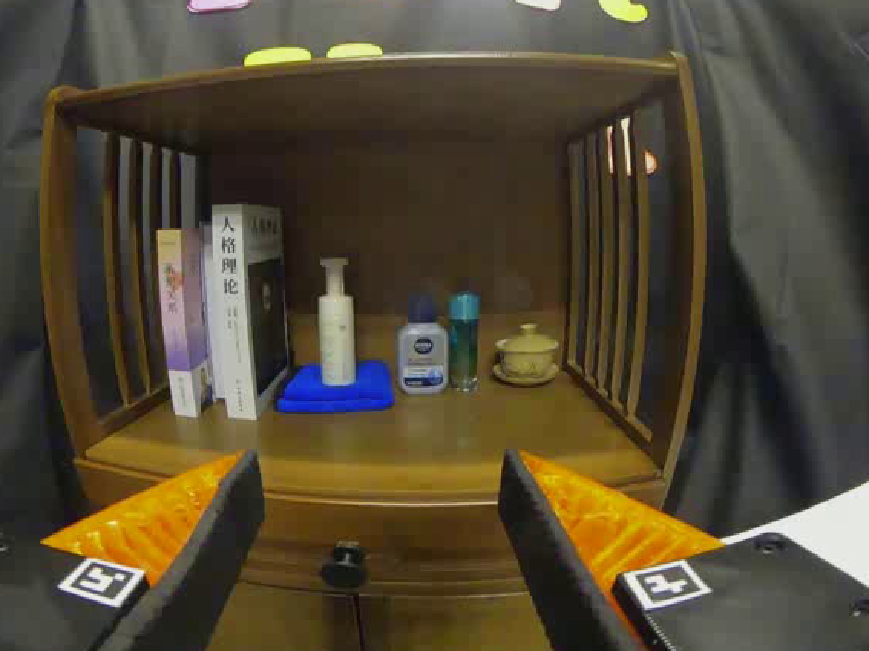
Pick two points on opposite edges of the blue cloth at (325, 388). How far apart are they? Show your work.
Real span ≈ 12.9 cm
Endpoints: (283, 392), (391, 383)
Span in the image = √((391 − 283)² + (392 − 383)²) = 108 px
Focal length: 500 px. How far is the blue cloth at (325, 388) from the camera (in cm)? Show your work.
Depth = focal length × real span / span in the image = 500 × 12.9 / 108 = 59.7 cm
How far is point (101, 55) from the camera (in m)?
0.951
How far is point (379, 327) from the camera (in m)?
0.712
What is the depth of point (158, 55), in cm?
101.6
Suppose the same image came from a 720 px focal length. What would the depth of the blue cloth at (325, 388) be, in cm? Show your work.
Depth = focal length × real span / span in the image = 720 × 12.9 / 108 = 86.0 cm
